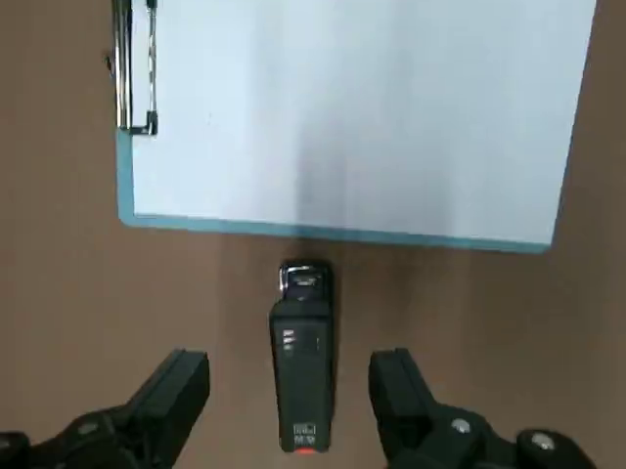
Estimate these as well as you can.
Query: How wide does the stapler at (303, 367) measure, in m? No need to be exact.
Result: 0.03
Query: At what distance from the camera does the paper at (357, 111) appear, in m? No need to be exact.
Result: 0.25
